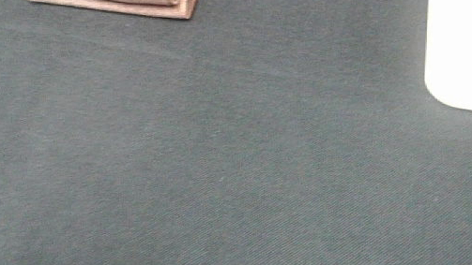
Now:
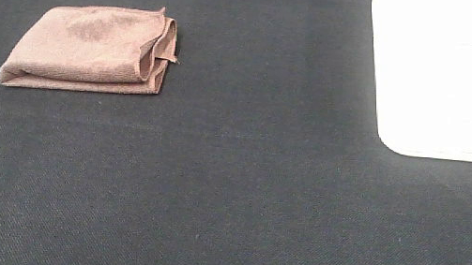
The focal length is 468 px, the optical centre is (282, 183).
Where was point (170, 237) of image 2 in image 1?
[194, 177]
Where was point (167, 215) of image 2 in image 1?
[193, 154]
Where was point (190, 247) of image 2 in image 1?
[214, 189]
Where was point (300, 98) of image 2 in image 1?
[342, 34]
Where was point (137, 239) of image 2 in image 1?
[161, 176]
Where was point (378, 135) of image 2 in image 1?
[424, 81]
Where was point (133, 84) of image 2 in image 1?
[163, 7]
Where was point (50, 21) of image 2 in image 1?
out of view
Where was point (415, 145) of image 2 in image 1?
[465, 96]
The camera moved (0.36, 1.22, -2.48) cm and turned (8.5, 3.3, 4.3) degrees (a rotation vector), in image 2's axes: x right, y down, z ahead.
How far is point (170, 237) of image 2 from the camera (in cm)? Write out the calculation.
Same point in image 1: (194, 177)
Lens distortion: small
With the camera's turn undone = (194, 177) rotated by (-8.5, -3.3, -4.3) degrees = (167, 255)
Shift in y = 255 - 237 = 18 px
Pixels from centre = 255 - 183 = 72 px
Depth = (focal length * move down - pixels from centre * move ahead) / shift = (468 * 1.22 - 72 * (-2.48)) / 18 = (570.96 - (-178.56)) / 18 = 749.52 / 18 = 41.6 cm
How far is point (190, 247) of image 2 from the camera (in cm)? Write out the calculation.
Same point in image 1: (214, 189)
Lens distortion: small
With the camera's turn undone = (214, 189) rotated by (-8.5, -3.3, -4.3) degrees = (188, 266)
Shift in y = 266 - 247 = 19 px
Pixels from centre = 266 - 183 = 83 px
Depth = (focal length * move down - pixels from centre * move ahead) / shift = (468 * 1.22 - 83 * (-2.48)) / 19 = (570.96 - (-205.84)) / 19 = 776.8 / 19 = 40.9 cm
